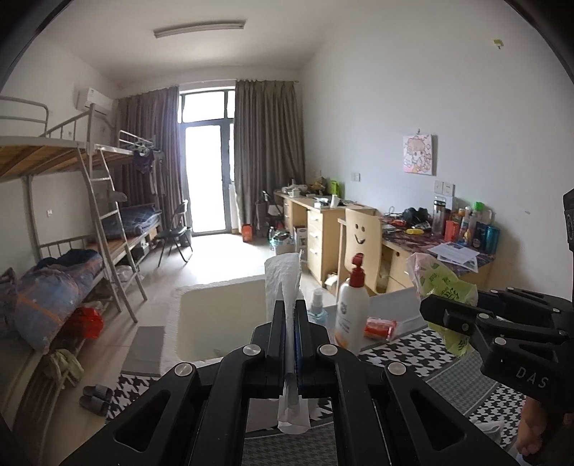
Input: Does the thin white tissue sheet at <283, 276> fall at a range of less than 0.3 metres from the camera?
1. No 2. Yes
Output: 2.
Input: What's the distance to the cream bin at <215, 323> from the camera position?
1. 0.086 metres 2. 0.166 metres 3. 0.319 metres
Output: 3.
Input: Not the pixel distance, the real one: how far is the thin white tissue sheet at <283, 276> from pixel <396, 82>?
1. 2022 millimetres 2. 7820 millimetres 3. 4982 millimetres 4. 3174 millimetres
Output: 1.
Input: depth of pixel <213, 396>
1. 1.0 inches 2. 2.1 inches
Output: 2.
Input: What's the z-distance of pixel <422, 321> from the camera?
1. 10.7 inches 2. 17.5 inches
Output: 2.
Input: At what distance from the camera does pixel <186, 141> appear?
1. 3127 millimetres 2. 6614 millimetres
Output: 1.
